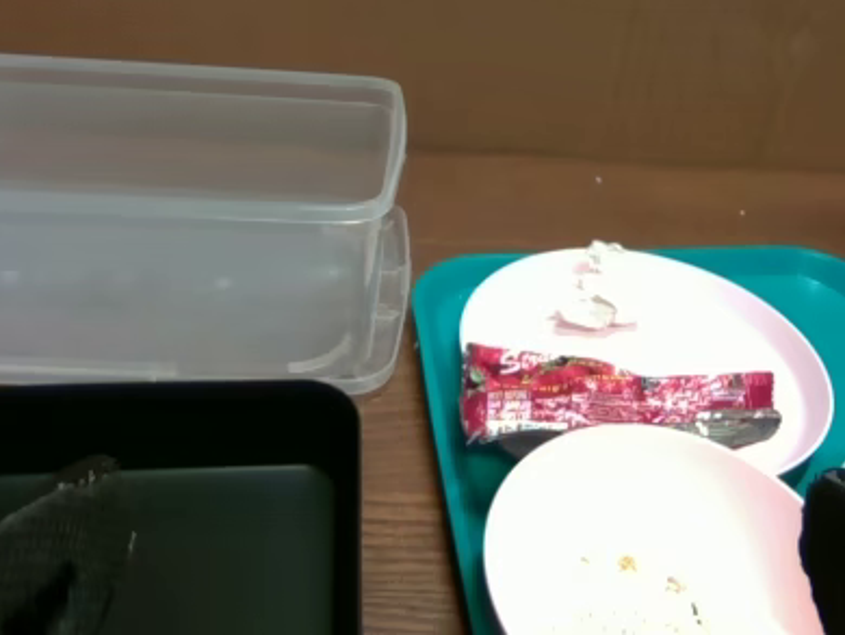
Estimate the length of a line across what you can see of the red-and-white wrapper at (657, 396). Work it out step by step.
True span ≈ 13.2 cm
Edge pixels: (462, 393), (772, 398)
Span in pixels = √((772 − 462)² + (398 − 393)²) = 310 px
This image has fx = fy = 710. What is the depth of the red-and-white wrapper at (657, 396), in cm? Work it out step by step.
Depth = focal length × true span ÷ span in pixels = 710 × 13.2 ÷ 310 = 30.2 cm
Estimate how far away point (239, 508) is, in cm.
28.1
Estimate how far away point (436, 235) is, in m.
0.486
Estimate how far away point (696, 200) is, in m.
0.570
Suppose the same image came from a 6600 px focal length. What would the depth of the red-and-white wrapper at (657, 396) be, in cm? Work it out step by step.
Depth = focal length × true span ÷ span in pixels = 6600 × 13.2 ÷ 310 = 281.0 cm
